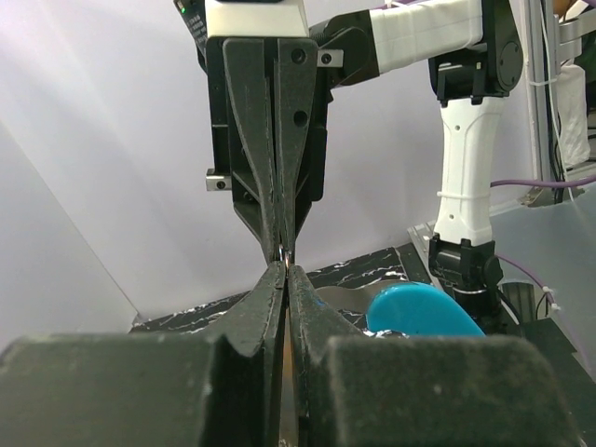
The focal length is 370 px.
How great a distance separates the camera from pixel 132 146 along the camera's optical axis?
762 millimetres

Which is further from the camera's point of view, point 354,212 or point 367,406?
point 354,212

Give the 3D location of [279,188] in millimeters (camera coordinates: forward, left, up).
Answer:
(188, 6, 19)

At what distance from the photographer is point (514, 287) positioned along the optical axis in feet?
1.960

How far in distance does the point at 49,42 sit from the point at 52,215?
0.364 m

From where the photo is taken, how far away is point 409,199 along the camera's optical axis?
809mm

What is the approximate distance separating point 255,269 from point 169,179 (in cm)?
29.7

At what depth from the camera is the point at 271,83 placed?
0.195 meters

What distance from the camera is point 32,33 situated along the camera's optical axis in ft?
2.176

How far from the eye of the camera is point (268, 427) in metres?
0.069

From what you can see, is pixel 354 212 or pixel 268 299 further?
pixel 354 212

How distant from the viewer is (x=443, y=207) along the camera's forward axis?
0.513 meters

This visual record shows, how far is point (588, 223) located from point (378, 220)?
38.5 centimetres

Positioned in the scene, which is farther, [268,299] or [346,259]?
[346,259]

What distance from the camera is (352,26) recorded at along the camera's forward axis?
30.2cm

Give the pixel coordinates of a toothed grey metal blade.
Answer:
(346, 297)

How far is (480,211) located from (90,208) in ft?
2.649

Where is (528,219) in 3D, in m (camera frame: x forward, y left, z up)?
(0.728, -0.478, 0.014)
